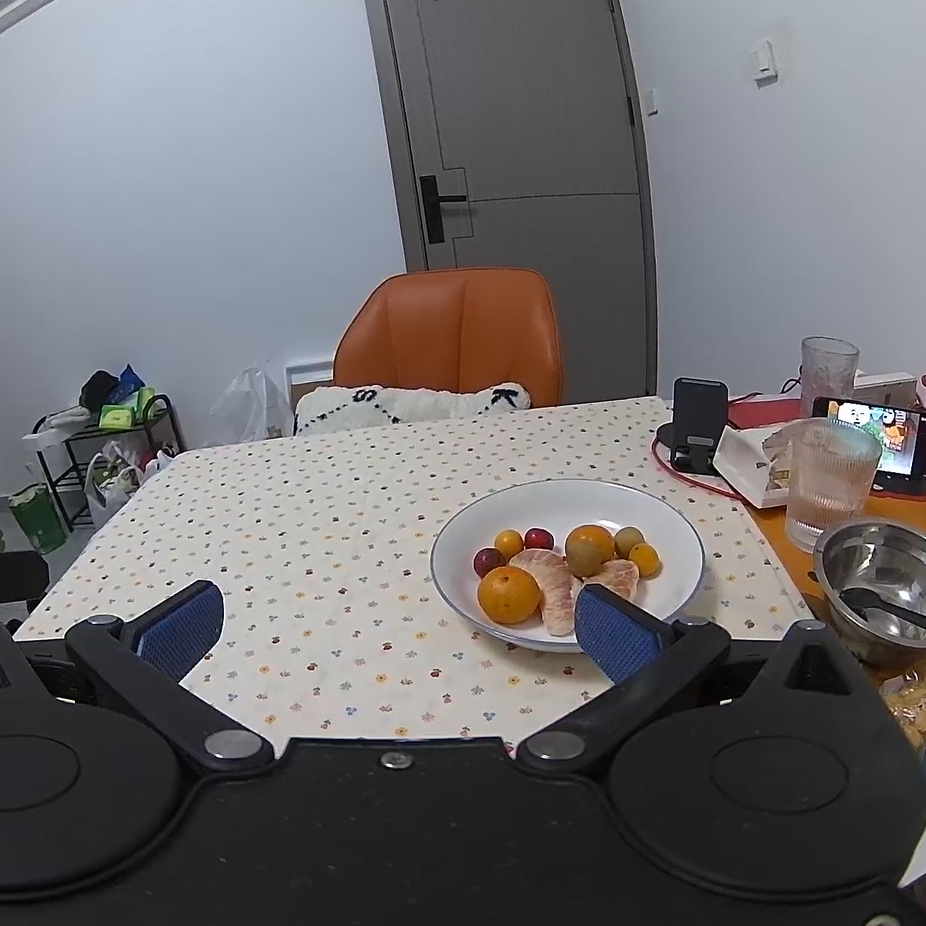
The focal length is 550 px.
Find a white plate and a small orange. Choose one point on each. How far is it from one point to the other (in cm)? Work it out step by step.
White plate: at (554, 504), depth ~ 47.4 cm
Small orange: at (509, 591), depth ~ 36.5 cm
Difference across the image ~ 8.0 cm
Depth difference = 47.4 - 36.5 = 10.9 cm
Distance = sqrt(difference across the image**2 + depth difference**2) = sqrt(8.0**2 + 10.9**2) = 13.5 cm
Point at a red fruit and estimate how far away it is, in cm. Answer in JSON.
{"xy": [537, 538], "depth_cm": 43.3}
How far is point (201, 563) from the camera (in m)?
0.52
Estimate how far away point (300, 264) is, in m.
1.86
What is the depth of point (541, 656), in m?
0.35
